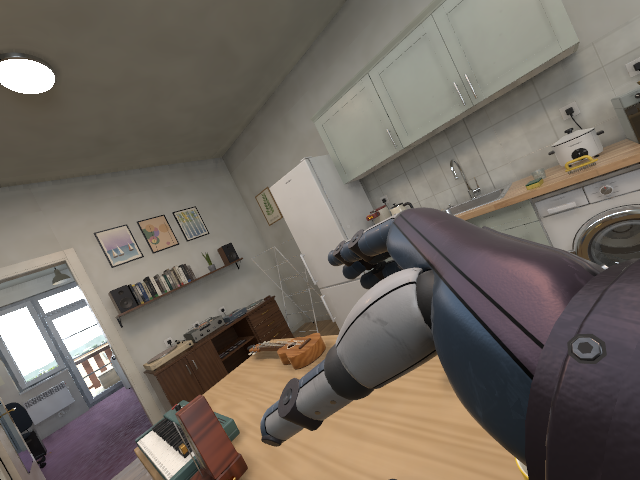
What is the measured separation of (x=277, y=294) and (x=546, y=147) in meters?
3.529

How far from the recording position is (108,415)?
461.7cm

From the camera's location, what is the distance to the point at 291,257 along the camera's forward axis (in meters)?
4.046

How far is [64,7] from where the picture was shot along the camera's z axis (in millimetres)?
1477

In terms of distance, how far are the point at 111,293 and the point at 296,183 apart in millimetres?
2150

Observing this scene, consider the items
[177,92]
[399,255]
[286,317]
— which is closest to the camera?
[399,255]

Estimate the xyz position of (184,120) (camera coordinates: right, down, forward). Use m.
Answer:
(-1.446, -1.275, 2.931)

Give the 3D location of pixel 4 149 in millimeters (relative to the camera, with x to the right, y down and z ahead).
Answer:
(-2508, -719, 2184)

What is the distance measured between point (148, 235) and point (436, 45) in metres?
3.396

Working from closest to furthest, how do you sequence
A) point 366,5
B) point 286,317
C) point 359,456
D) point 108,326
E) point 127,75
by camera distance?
point 359,456 < point 127,75 < point 366,5 < point 108,326 < point 286,317

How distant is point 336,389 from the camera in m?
0.088

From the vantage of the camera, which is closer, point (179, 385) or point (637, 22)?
point (637, 22)

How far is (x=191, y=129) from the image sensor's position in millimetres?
3156

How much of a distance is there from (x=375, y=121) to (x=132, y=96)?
2026mm

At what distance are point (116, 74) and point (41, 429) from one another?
6.839 metres

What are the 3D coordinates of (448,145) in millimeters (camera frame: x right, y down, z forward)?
(1064, -782, 2275)

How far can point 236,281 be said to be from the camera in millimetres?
3841

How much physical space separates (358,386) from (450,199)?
2613 mm

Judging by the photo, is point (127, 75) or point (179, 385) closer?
point (127, 75)

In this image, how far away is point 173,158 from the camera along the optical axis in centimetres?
360.2

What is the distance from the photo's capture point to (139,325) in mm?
2969

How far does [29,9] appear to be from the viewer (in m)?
1.415
